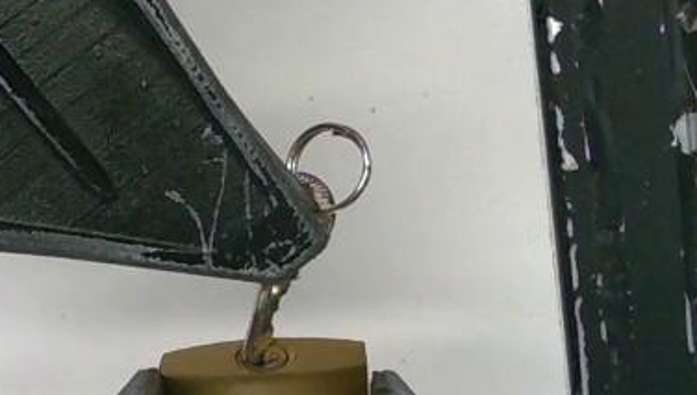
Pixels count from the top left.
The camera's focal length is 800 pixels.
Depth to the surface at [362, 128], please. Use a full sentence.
From the viewpoint of this photo, the surface at [362, 128] is 34.1 centimetres away.

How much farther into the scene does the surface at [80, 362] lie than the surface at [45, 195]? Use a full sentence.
Along the depth axis, the surface at [80, 362] lies beyond the surface at [45, 195] by 28.9 centimetres.

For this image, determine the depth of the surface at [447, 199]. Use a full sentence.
The surface at [447, 199] appears at a camera distance of 33.1 centimetres.

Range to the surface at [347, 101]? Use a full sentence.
The camera is separated from the surface at [347, 101] by 34.2 centimetres.

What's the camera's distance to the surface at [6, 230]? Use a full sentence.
Seen from the camera, the surface at [6, 230] lies at a depth of 11.3 centimetres.

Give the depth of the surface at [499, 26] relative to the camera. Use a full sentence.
Seen from the camera, the surface at [499, 26] lies at a depth of 31.8 centimetres.

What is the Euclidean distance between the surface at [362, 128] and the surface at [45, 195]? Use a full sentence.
Measured point to point, the surface at [362, 128] and the surface at [45, 195] are 23.1 centimetres apart.

